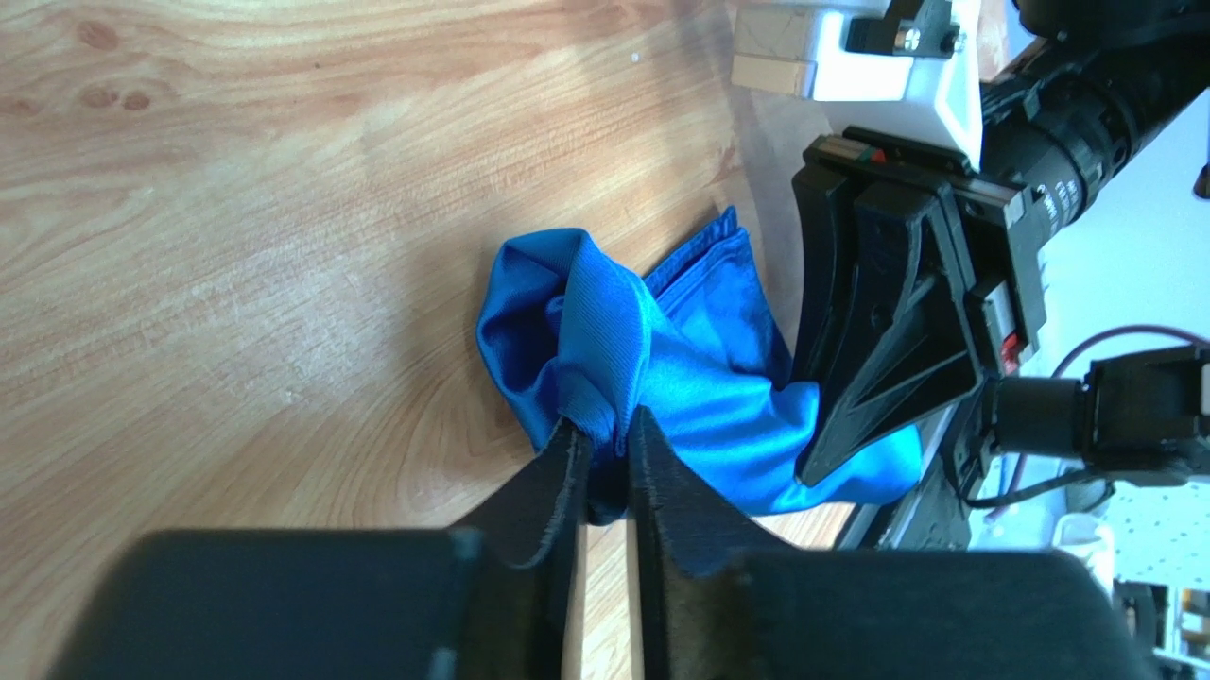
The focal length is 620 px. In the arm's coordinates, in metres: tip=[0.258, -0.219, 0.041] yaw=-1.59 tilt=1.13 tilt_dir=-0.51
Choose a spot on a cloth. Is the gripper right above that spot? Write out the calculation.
Cloth: at (607, 341)
Going straight down, the gripper lands at: (523, 416)
Gap right in the picture ~ -0.006 m, after correcting for the viewing angle (in raw pixels, the point is right of the landing spot)
Gap up in the picture ~ 0.020 m
Picture right, in the arm's axes = (cos(yaw), sin(yaw)) = (cos(-1.59), sin(-1.59)) = (-0.019, -1.000)
Picture up, in the arm's axes = (-sin(yaw), cos(yaw)) = (1.000, -0.019)
Move = gap right * picture right + gap up * picture up = -0.006 * (-0.019, -1.000) + 0.020 * (1.000, -0.019) = (0.020, 0.006) m
New position = tip + move = (0.258, -0.219) + (0.020, 0.006) = (0.278, -0.213) m
Distance to move = sqrt(0.020**2 + 0.006**2) = 0.021 m
Lined up (within 0.02 m)? 0.021 >= 0.02, so no
